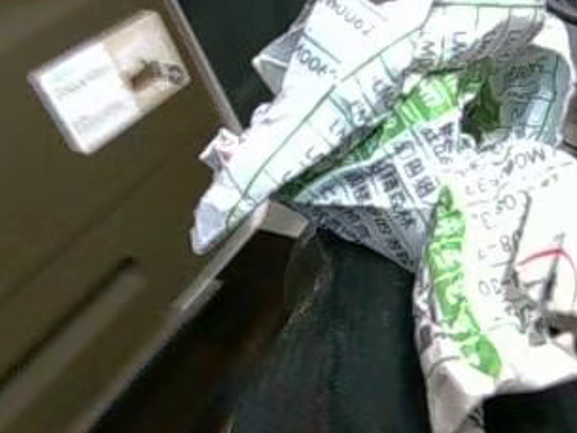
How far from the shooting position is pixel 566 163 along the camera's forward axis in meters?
0.07

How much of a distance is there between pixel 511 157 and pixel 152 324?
0.42 meters

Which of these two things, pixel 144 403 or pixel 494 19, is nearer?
pixel 494 19

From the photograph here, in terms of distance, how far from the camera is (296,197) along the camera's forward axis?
0.07m

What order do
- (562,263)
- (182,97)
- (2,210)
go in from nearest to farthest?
(562,263)
(2,210)
(182,97)

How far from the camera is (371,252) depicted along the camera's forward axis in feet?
0.25

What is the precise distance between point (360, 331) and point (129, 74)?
16.32 inches

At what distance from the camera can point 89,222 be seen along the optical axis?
0.44 metres

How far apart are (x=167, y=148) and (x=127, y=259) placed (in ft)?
0.24

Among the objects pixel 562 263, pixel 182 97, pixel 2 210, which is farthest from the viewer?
pixel 182 97

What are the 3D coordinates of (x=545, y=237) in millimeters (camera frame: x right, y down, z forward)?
(22, 2, 63)

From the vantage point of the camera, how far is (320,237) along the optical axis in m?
0.08

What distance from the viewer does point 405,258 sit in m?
0.07

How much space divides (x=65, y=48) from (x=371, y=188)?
388 millimetres

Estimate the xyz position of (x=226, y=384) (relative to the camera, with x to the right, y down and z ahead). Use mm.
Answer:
(-43, 119, 560)

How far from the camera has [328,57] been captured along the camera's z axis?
0.246ft

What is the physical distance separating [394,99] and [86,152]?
37.9 cm

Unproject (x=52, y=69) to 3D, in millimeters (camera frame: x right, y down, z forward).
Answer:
(-126, -79, 422)

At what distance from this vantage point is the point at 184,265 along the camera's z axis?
49.1cm

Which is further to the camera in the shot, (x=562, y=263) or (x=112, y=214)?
(x=112, y=214)

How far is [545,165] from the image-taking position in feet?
0.23

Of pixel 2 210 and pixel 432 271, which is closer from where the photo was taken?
pixel 432 271
